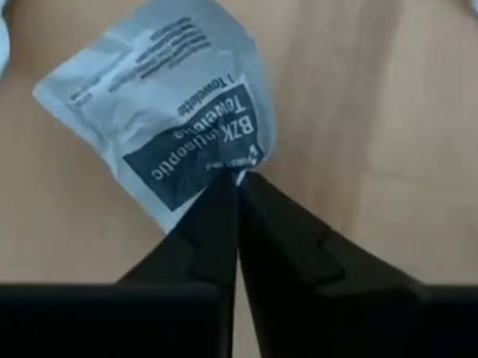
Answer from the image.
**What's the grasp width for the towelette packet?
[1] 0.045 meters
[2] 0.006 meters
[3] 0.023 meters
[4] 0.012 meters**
1

